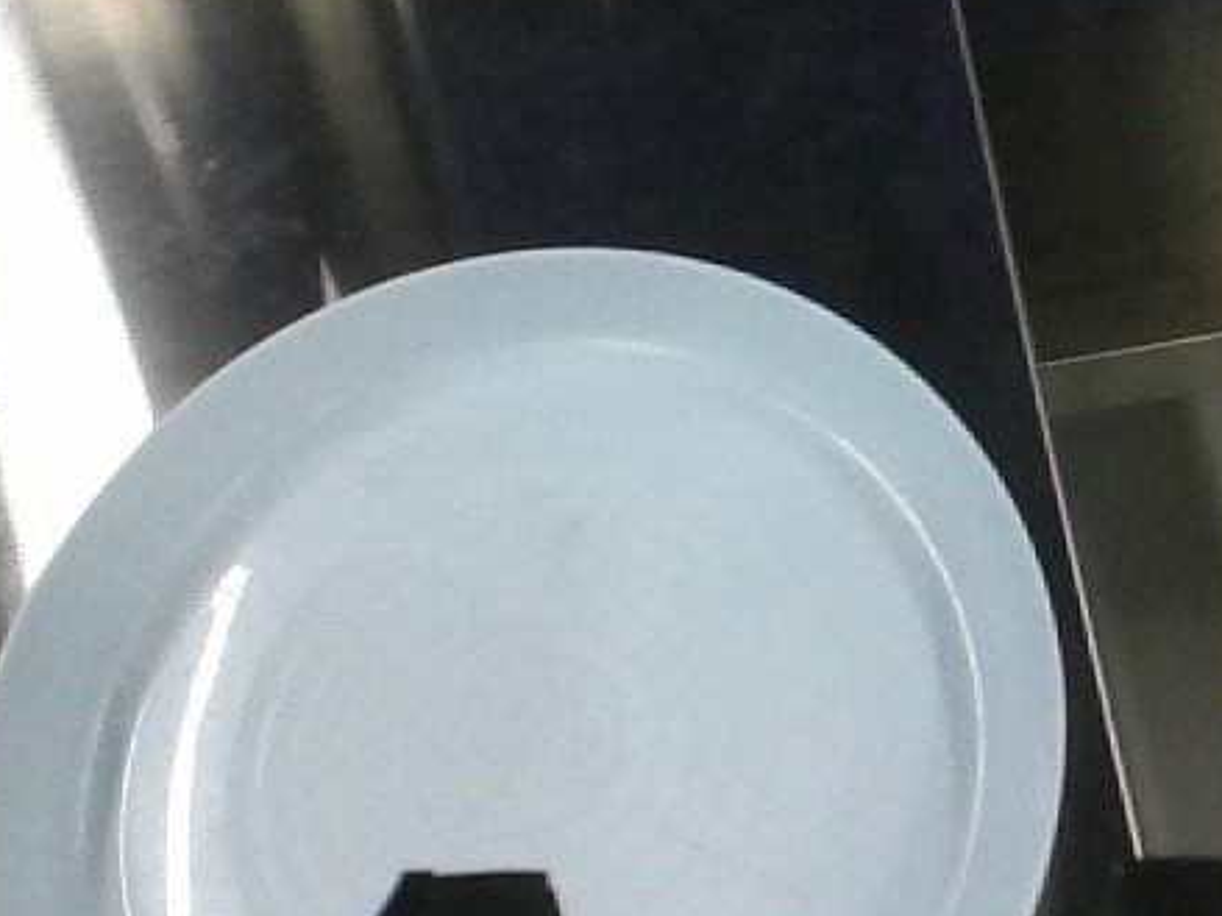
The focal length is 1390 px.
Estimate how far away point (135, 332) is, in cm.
30.1
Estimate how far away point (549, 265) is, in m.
0.268
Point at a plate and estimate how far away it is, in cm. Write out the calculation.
Position in the image: (591, 569)
Edges: (10, 637), (1039, 881)
Span in pixels = sqrt((1039 - 10)**2 + (881 - 637)**2) = 1058 px
Physical span ~ 18.4 cm
Distance = focal length * physical span / span in pixels = 1390 * 18.4 / 1058 = 24.2 cm
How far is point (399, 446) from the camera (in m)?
0.275
